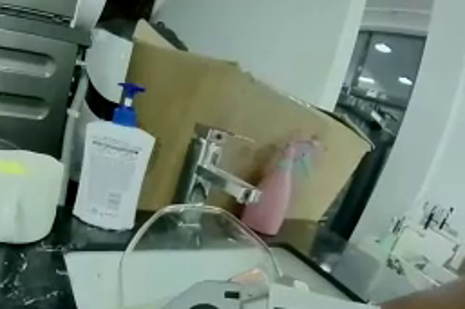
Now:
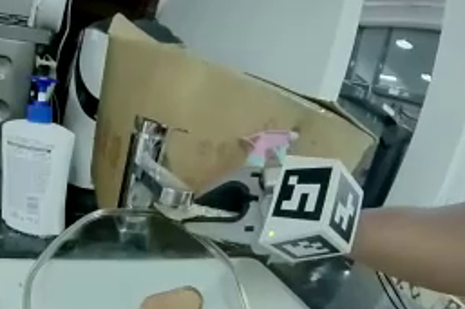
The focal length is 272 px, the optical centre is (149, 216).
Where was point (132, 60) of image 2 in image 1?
[170, 68]
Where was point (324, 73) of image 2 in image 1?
[326, 81]
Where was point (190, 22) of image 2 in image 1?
[189, 23]
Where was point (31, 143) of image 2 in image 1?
[120, 144]
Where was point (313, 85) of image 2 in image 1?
[317, 93]
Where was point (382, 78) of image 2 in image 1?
[361, 80]
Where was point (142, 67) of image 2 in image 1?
[184, 76]
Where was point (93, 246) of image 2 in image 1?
[161, 238]
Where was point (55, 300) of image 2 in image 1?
[141, 287]
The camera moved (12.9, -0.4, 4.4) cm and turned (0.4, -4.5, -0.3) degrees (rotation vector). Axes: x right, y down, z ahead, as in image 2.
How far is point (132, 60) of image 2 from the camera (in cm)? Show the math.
In image 1: (170, 68)
Lens distortion: too large to triangulate
Depth by eye ≈ 50.4 cm
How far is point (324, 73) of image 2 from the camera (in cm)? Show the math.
In image 1: (326, 81)
Lens distortion: too large to triangulate
Depth by eye ≈ 71.5 cm
